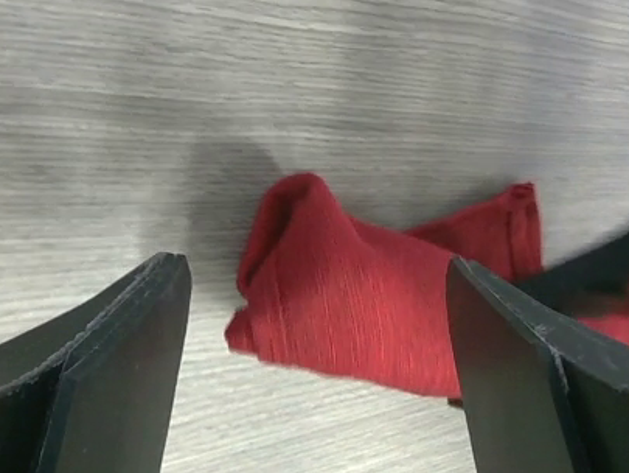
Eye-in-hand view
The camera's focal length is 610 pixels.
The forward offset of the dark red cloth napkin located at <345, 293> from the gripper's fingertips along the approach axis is 10 millimeters.
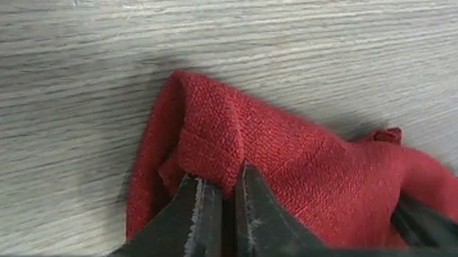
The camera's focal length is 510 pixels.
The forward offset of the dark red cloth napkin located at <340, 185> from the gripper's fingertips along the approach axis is 7 millimeters.
